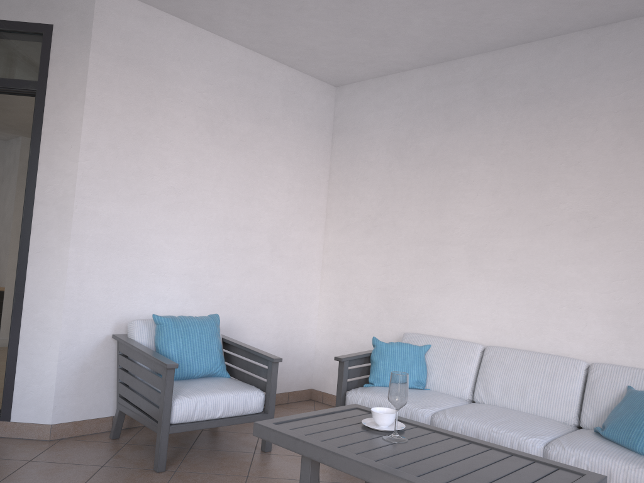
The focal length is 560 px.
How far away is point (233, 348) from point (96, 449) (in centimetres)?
107

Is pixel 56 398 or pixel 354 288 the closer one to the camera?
pixel 56 398

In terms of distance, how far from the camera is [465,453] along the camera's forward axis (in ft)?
7.52

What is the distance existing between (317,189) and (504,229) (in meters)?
1.78

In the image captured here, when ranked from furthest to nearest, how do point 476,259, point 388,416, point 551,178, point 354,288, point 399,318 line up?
1. point 354,288
2. point 399,318
3. point 476,259
4. point 551,178
5. point 388,416

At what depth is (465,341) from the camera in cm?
389

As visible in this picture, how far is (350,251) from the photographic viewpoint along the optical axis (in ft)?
16.1

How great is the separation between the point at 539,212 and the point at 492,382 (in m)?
1.19

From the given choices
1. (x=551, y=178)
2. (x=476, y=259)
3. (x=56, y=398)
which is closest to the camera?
(x=56, y=398)

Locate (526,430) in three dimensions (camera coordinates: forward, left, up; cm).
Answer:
(300, -110, -102)

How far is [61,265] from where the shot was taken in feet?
11.4

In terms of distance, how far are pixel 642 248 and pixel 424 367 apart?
157cm

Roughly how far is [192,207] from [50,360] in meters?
1.40

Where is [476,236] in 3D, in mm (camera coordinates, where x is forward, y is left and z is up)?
(4096, -1134, 39)

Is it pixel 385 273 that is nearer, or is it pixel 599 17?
pixel 599 17

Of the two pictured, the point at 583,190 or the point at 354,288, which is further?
the point at 354,288

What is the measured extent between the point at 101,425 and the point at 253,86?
2.75 metres

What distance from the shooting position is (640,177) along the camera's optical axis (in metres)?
3.38

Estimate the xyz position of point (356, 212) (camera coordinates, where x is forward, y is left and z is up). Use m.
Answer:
(4.91, -0.31, 0.25)

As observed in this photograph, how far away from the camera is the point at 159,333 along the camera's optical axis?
11.7ft

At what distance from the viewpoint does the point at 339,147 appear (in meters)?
5.12

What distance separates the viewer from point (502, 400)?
11.5ft

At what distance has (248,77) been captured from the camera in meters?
4.48
